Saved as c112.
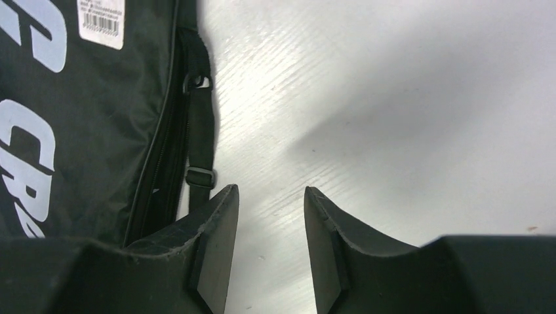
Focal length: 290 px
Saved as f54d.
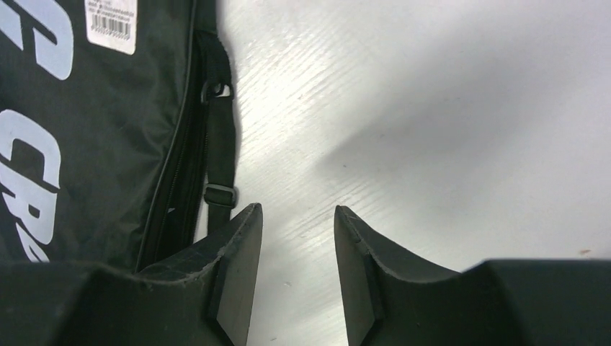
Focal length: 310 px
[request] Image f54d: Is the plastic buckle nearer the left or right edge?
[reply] Left
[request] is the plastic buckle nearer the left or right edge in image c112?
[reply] Left
